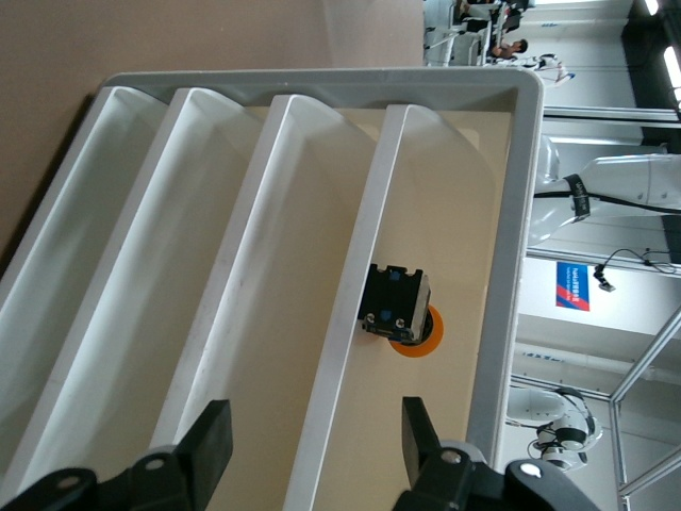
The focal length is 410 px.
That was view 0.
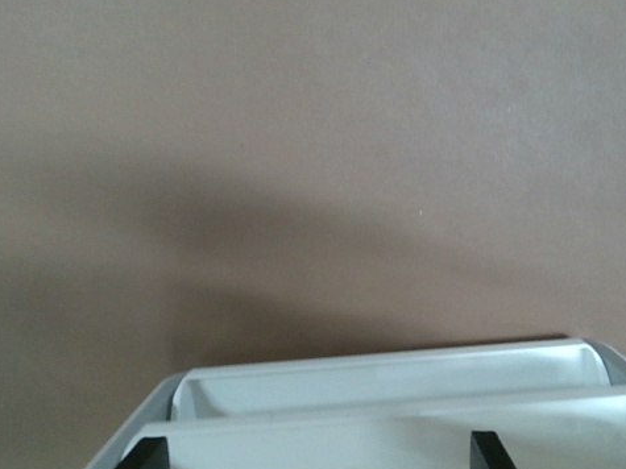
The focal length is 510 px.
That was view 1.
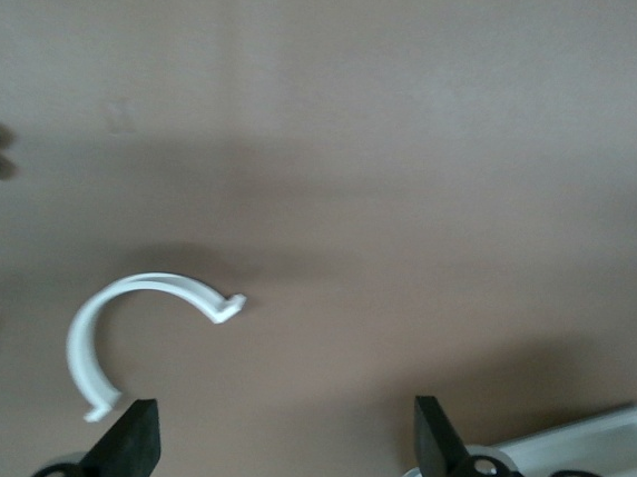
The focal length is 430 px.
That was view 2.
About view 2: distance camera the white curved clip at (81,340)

40.8 centimetres

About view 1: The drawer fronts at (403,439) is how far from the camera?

24.0 centimetres

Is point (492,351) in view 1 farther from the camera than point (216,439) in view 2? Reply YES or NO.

NO

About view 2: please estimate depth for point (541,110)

37.2 centimetres

